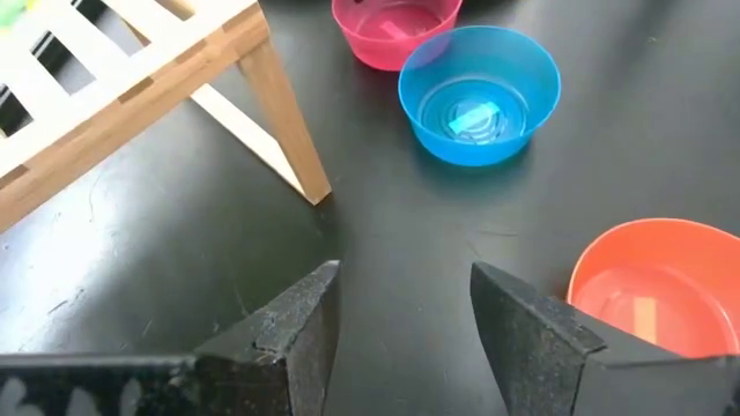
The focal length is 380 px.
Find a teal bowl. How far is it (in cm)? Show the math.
Position in the image: (479, 95)
Endpoints: (426, 148), (523, 35)
Size in the image = sqrt((523 - 426)^2 + (148 - 35)^2) = 149 px
Physical size ≈ 11.9 cm
Depth = focal length * physical size / size in the image = 380 * 11.9 / 149 = 30.3 cm
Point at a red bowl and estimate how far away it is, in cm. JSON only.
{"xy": [653, 288], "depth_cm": 23.7}
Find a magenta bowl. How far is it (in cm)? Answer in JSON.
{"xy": [393, 28], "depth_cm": 37.8}
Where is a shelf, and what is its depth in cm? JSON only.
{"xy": [140, 80], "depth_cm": 14.7}
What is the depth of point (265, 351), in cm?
5.8
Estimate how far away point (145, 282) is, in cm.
29.5
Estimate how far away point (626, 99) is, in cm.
30.8
